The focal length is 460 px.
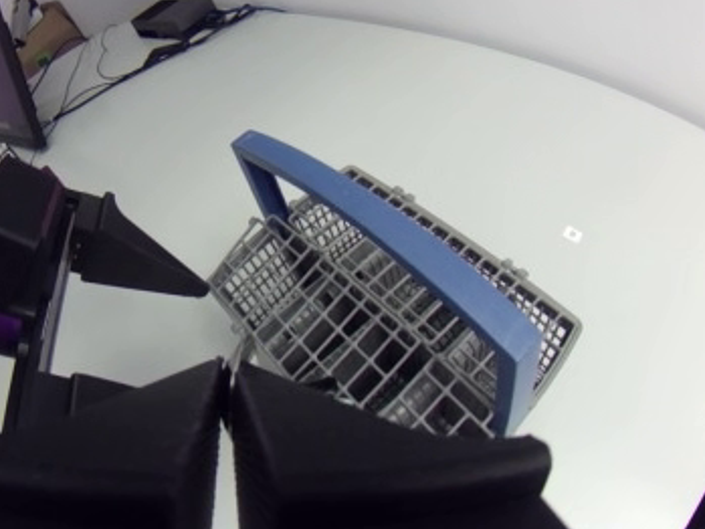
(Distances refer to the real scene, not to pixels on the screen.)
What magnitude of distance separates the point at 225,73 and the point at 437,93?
39.3 centimetres

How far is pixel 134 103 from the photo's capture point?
777mm

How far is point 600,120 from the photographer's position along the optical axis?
0.493 m

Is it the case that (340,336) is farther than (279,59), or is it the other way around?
(279,59)

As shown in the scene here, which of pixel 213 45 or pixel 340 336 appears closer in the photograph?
pixel 340 336

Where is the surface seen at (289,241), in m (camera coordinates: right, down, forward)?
(-0.044, -0.016, 0.320)

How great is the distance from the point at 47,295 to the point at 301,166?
0.139 m

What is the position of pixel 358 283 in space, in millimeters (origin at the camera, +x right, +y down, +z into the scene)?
(4, 12, 293)

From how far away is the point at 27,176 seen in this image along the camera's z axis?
14.3 cm

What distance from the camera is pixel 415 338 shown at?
0.257m

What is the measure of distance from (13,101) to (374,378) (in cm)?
91.9

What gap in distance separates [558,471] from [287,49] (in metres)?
0.742

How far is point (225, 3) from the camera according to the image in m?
0.956

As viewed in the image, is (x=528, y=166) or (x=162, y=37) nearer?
(x=528, y=166)

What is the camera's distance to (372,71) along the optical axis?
2.105ft

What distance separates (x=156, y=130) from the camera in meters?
0.690

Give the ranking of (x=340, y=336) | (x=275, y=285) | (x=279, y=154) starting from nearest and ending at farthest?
(x=279, y=154) → (x=340, y=336) → (x=275, y=285)

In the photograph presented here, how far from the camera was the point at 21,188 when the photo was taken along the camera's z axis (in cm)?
13.9

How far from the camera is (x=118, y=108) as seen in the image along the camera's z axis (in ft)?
2.586

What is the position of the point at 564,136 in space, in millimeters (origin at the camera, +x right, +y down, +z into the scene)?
(259, -144, 490)

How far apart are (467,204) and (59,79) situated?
1.173m

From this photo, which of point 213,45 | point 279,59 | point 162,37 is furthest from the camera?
point 162,37

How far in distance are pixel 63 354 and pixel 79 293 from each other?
0.089 metres
